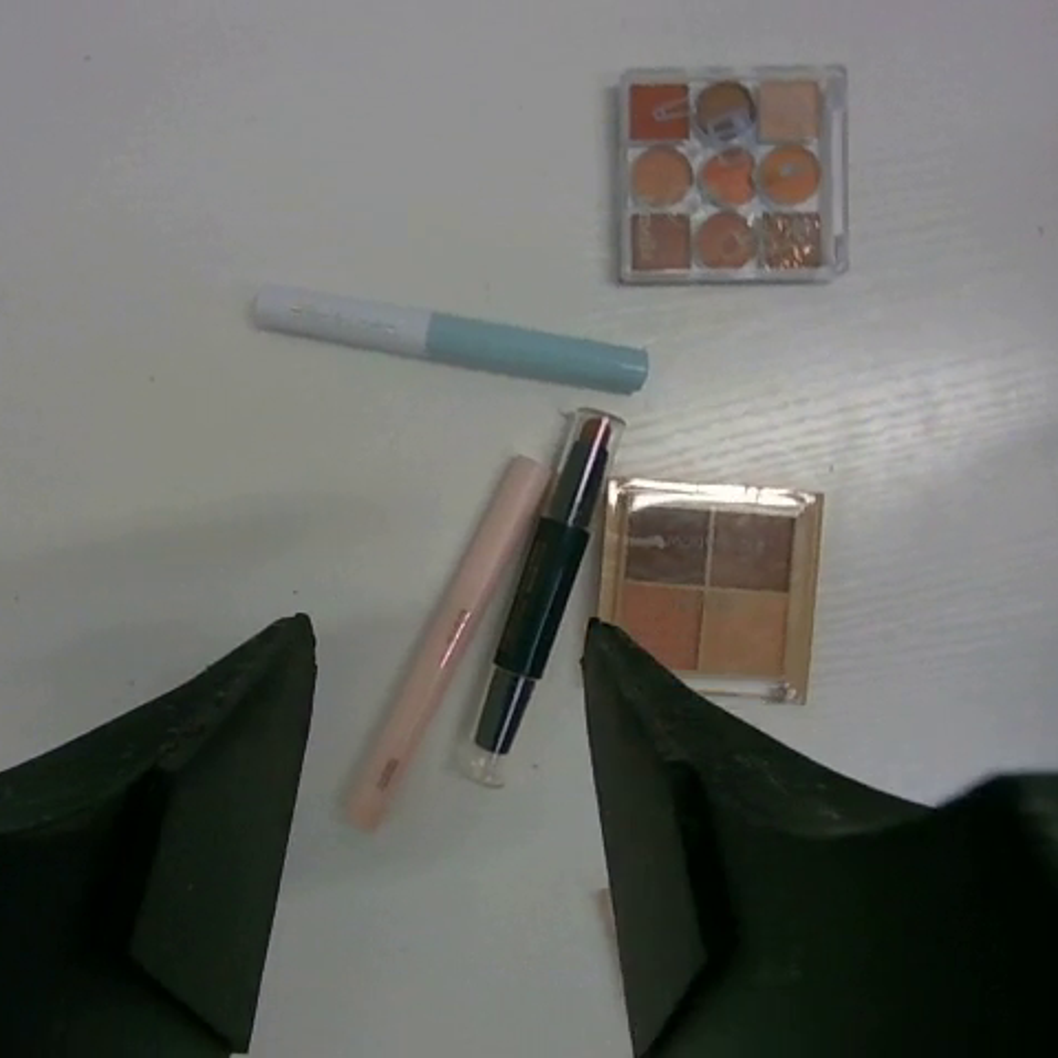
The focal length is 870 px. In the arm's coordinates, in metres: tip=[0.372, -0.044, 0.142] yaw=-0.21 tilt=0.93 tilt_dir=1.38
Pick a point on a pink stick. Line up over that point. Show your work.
Pink stick: pixel (446, 640)
Spot straight below the gripper: (473, 610)
Offset right in the image ~ -0.008 m
Offset up in the image ~ -0.009 m
Image right, in the arm's axes = (cos(yaw), sin(yaw)) = (cos(-0.21), sin(-0.21)) = (0.978, -0.208)
Image up, in the arm's axes = (-sin(yaw), cos(yaw)) = (0.208, 0.978)
Move = offset right * image right + offset up * image up = -0.008 * (0.978, -0.208) + (-0.009) * (0.208, 0.978) = (-0.010, -0.007) m
Goal = tip + move = (0.372, -0.044) + (-0.010, -0.007) = (0.362, -0.051) m
Distance to move = sqrt((-0.010)**2 + (-0.007)**2) = 0.012 m
Lined up before moving (within 0.02 m)? 0.012 < 0.02, so yes
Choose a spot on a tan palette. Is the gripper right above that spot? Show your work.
Tan palette: pixel (713, 585)
Spot straight below the gripper: (473, 610)
Offset right in the image ~ 0.076 m
Offset up in the image ~ 0.008 m
Image right, in the arm's axes = (cos(yaw), sin(yaw)) = (cos(-0.21), sin(-0.21)) = (0.978, -0.208)
Image up, in the arm's axes = (-sin(yaw), cos(yaw)) = (0.208, 0.978)
Move = offset right * image right + offset up * image up = 0.076 * (0.978, -0.208) + 0.008 * (0.208, 0.978) = (0.076, -0.008) m
Goal = tip + move = (0.372, -0.044) + (0.076, -0.008) = (0.448, -0.052) m
Distance to move = sqrt(0.076**2 + (-0.008)**2) = 0.076 m
Lined up (within 0.02 m)? 0.076 >= 0.02, so no
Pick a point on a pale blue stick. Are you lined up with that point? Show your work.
Pale blue stick: pixel (452, 336)
Spot straight below the gripper: (473, 610)
Offset right in the image ~ -0.005 m
Offset up in the image ~ 0.087 m
Image right, in the arm's axes = (cos(yaw), sin(yaw)) = (cos(-0.21), sin(-0.21)) = (0.978, -0.208)
Image up, in the arm's axes = (-sin(yaw), cos(yaw)) = (0.208, 0.978)
Move = offset right * image right + offset up * image up = -0.005 * (0.978, -0.208) + 0.087 * (0.208, 0.978) = (0.013, 0.086) m
Goal = tip + move = (0.372, -0.044) + (0.013, 0.086) = (0.385, 0.042) m
Distance to move = sqrt(0.013**2 + 0.086**2) = 0.087 m
Lined up (within 0.02 m)? 0.087 >= 0.02, so no
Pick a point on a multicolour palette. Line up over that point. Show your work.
Multicolour palette: pixel (730, 173)
Spot straight below the gripper: (473, 610)
Offset right in the image ~ 0.083 m
Offset up in the image ~ 0.138 m
Image right, in the arm's axes = (cos(yaw), sin(yaw)) = (cos(-0.21), sin(-0.21)) = (0.978, -0.208)
Image up, in the arm's axes = (-sin(yaw), cos(yaw)) = (0.208, 0.978)
Move = offset right * image right + offset up * image up = 0.083 * (0.978, -0.208) + 0.138 * (0.208, 0.978) = (0.110, 0.118) m
Goal = tip + move = (0.372, -0.044) + (0.110, 0.118) = (0.482, 0.074) m
Distance to move = sqrt(0.110**2 + 0.118**2) = 0.161 m
Lined up before moving (within 0.02 m)? 0.161 >= 0.02, so no
